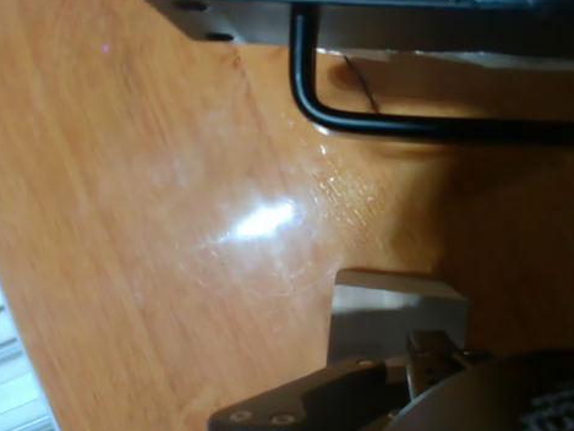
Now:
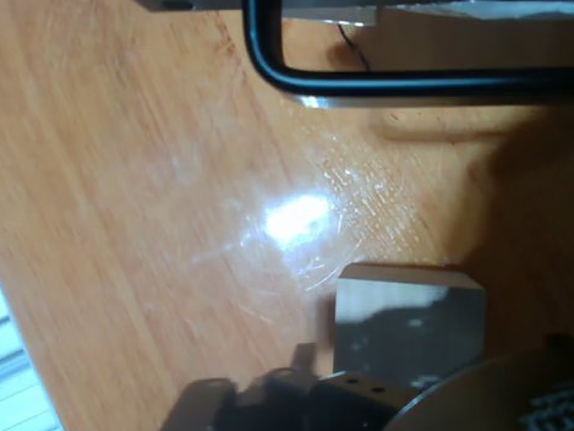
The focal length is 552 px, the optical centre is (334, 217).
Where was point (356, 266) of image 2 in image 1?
[348, 272]
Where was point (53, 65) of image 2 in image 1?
[60, 65]
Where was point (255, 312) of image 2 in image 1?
[247, 312]
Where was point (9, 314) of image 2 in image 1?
[4, 304]
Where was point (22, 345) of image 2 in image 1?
[16, 335]
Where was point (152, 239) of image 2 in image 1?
[151, 238]
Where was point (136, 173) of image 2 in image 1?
[138, 174]
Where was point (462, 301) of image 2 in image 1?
[446, 309]
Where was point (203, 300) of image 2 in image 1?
[198, 298]
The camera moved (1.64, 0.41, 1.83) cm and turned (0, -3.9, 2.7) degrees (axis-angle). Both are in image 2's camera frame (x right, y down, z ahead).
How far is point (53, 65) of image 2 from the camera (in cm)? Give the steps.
Same point in image 1: (60, 65)
Lens distortion: small
Corrected for the turn = (60, 65) rotated by (0, 3.9, -2.7) degrees = (99, 82)
Parallax in x = 99 − 53 = 46 px
Pixels from centre = 99 − 334 = -235 px
Depth = (focal length × move right − pixels from centre × move ahead) ÷ parallax = (552 × 1.64 − (-235) × 1.83) ÷ 46 = (905.28 − (-430.05)) ÷ 46 = 1335.33 ÷ 46 = 29.0 cm
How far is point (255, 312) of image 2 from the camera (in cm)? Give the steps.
Same point in image 1: (247, 312)
Lens distortion: small
Corrected for the turn = (247, 312) rotated by (0, 3.9, -2.7) degrees = (290, 314)
Parallax in x = 290 − 255 = 35 px
Pixels from centre = 290 − 334 = -44 px
Depth = (focal length × move right − pixels from centre × move ahead) ÷ parallax = (552 × 1.64 − (-44) × 1.83) ÷ 35 = (905.28 − (-80.52)) ÷ 35 = 985.8 ÷ 35 = 28.2 cm
